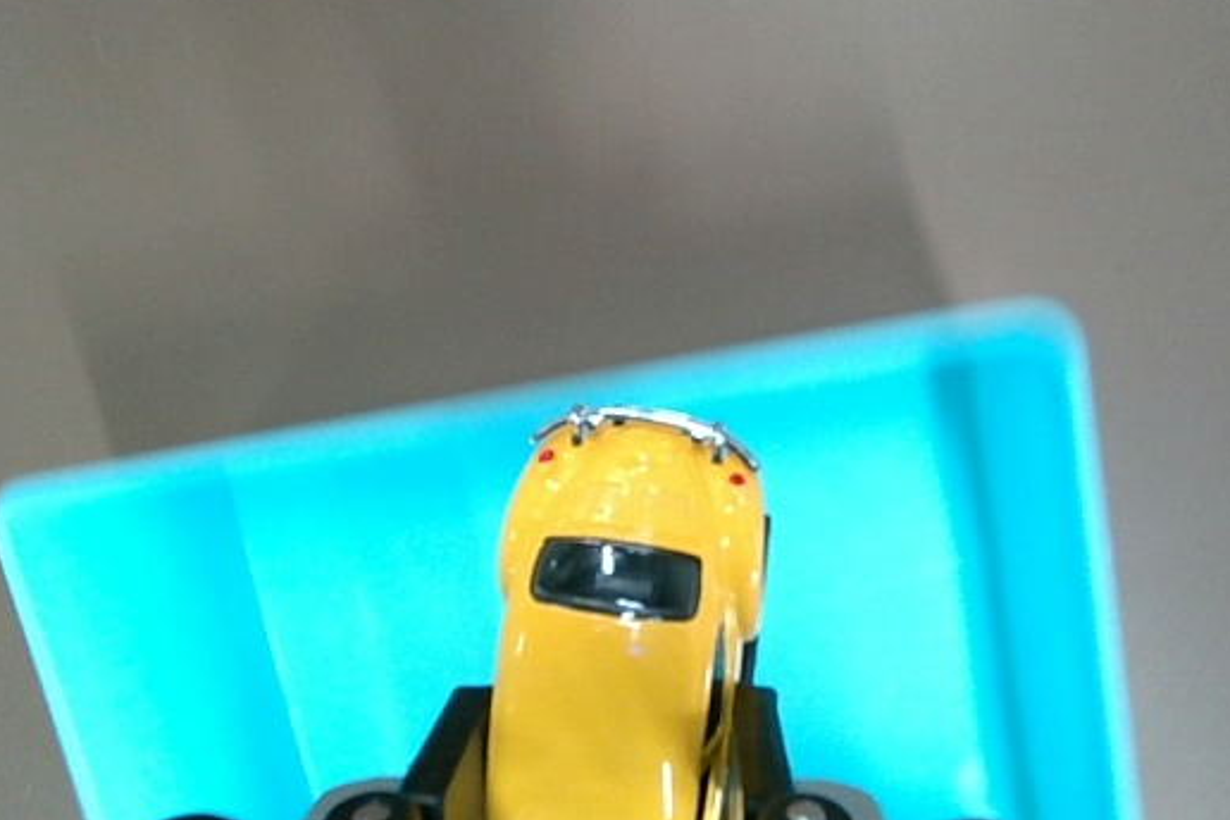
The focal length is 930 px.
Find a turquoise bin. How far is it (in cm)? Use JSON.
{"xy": [256, 616], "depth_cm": 38.0}
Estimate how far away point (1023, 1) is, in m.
0.313
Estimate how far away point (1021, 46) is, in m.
0.316
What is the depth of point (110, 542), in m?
0.314
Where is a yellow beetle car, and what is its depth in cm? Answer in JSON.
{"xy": [637, 520], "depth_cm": 14.7}
